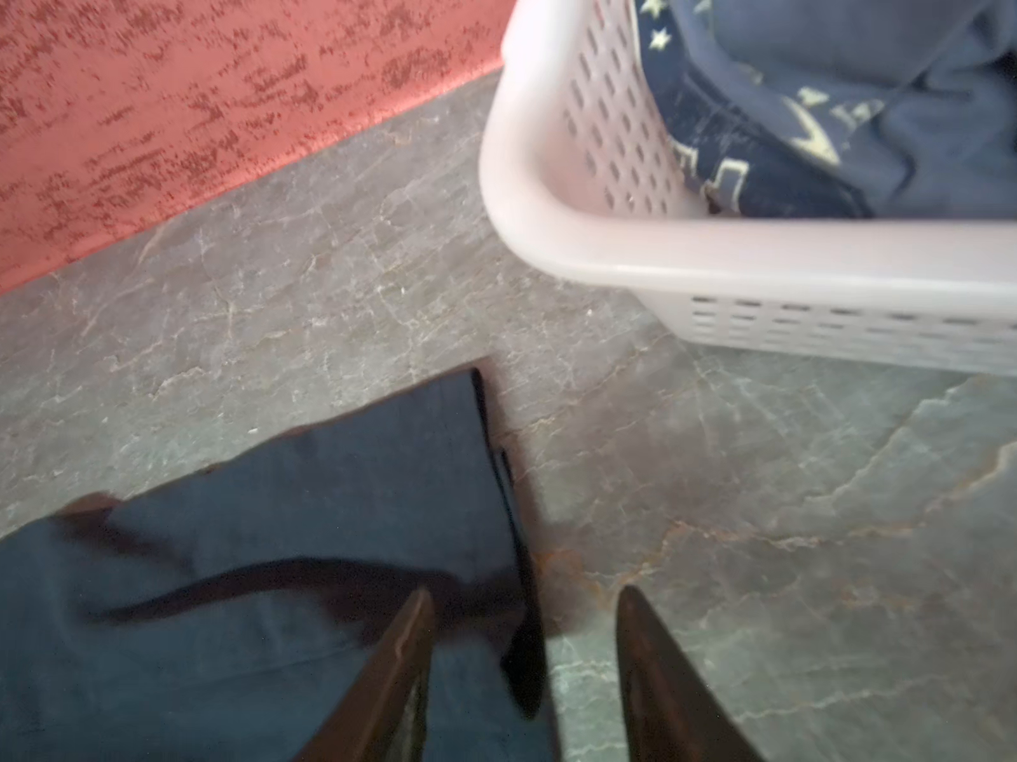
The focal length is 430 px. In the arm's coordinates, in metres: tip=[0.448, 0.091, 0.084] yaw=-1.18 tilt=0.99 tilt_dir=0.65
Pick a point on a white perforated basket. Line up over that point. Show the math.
White perforated basket: pixel (989, 297)
Going straight down, the gripper lands at: (587, 612)
Offset right in the image ≈ 0.083 m
Offset up in the image ≈ 0.036 m
Image right, in the arm's axes = (cos(yaw), sin(yaw)) = (cos(-1.18), sin(-1.18)) = (0.381, -0.925)
Image up, in the arm's axes = (-sin(yaw), cos(yaw)) = (0.925, 0.381)
Move = offset right * image right + offset up * image up = 0.083 * (0.381, -0.925) + 0.036 * (0.925, 0.381) = (0.065, -0.063) m
Goal = tip + move = (0.448, 0.091) + (0.065, -0.063) = (0.513, 0.028) m
Distance to move = sqrt(0.065^2 + (-0.063)^2) = 0.091 m
Lined up before the move (within 0.02 m)? 0.091 >= 0.02, so no
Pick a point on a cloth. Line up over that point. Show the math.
Cloth: pixel (171, 625)
Going straight down, the gripper lands at: (587, 612)
Offset right in the image ≈ -0.183 m
Offset up in the image ≈ -0.004 m
Image right, in the arm's axes = (cos(yaw), sin(yaw)) = (cos(-1.18), sin(-1.18)) = (0.381, -0.925)
Image up, in the arm's axes = (-sin(yaw), cos(yaw)) = (0.925, 0.381)
Move = offset right * image right + offset up * image up = -0.183 * (0.381, -0.925) + (-0.004) * (0.925, 0.381) = (-0.073, 0.168) m
Goal = tip + move = (0.448, 0.091) + (-0.073, 0.168) = (0.375, 0.259) m
Distance to move = sqrt((-0.073)^2 + 0.168^2) = 0.183 m
Lined up before the move (within 0.02 m)? 0.183 >= 0.02, so no
